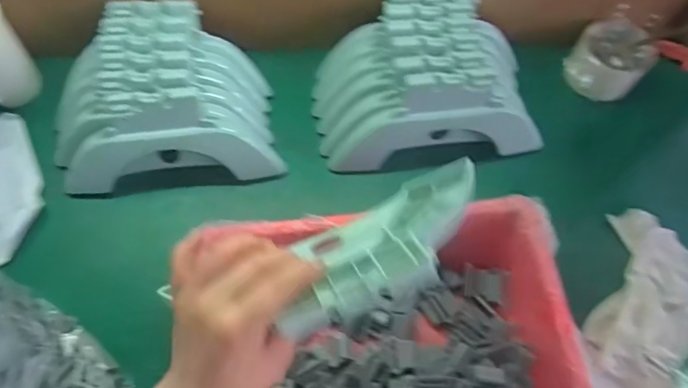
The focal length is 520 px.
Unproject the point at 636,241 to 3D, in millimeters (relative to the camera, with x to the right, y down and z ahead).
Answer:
(324, 55, 593)

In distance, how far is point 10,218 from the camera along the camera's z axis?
576 millimetres

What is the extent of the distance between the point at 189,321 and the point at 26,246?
1.239ft

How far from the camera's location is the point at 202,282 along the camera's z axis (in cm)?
31.2

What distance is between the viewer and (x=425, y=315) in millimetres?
546

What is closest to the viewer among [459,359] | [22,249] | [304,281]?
[304,281]

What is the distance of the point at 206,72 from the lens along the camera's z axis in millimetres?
603

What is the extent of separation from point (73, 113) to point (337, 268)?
1.393 ft

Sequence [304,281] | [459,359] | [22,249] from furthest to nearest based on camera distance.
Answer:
1. [22,249]
2. [459,359]
3. [304,281]

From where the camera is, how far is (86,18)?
0.65m

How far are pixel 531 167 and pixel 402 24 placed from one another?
23.4 centimetres

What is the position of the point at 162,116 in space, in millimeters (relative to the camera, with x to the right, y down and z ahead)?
(-195, -81, 549)

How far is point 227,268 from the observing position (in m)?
0.31

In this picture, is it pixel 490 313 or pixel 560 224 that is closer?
pixel 490 313

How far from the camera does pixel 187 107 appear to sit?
545 mm

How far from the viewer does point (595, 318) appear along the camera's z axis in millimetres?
557

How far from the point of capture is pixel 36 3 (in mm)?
608

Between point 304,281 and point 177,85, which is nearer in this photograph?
point 304,281

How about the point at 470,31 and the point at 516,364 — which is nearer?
the point at 516,364

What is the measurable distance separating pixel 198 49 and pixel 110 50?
9.6 centimetres

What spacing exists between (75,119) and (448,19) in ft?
1.43

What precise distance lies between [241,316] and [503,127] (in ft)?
1.42

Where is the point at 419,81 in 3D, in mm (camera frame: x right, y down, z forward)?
(78, -117, 559)
